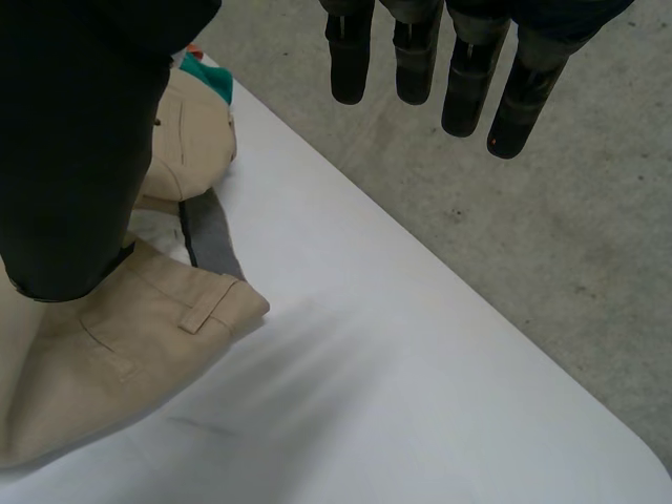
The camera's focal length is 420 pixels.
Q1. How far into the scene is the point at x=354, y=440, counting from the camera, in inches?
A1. 11.7 in

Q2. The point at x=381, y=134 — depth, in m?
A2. 0.686 m

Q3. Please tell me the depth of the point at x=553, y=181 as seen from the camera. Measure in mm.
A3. 573 mm

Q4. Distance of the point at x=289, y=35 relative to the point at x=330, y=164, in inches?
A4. 9.6 in

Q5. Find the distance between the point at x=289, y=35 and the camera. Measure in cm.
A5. 73.6 cm

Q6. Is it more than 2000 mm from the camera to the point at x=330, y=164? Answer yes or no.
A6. No

